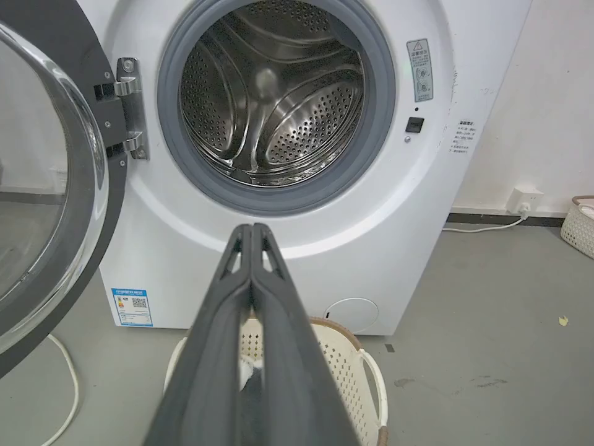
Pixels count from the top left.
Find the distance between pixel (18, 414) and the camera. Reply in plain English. Pixel (18, 414) sits 457 millimetres from the camera.
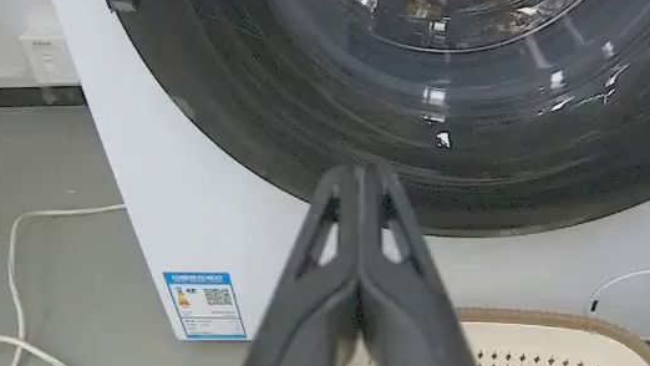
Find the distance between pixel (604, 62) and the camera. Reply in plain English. Pixel (604, 62) sits 434 millimetres from the camera.
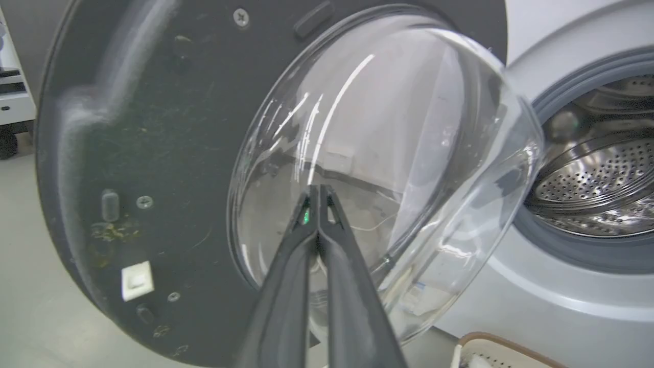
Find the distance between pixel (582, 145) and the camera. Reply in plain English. Pixel (582, 145) sits 613 millimetres from the camera.
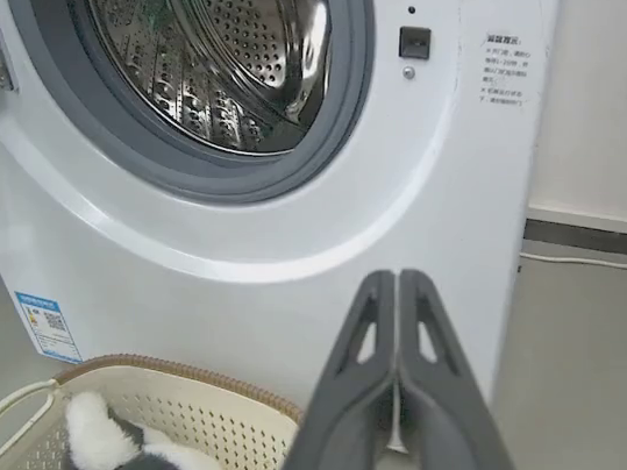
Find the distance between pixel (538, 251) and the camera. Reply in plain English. Pixel (538, 251) sits 992 millimetres from the camera.
